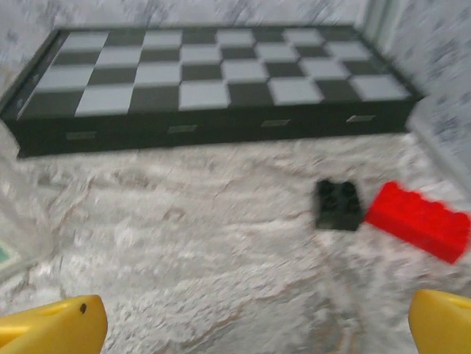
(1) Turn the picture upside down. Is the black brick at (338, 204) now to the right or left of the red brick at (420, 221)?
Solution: right
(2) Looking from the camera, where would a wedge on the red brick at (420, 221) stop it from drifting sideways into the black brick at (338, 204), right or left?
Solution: left
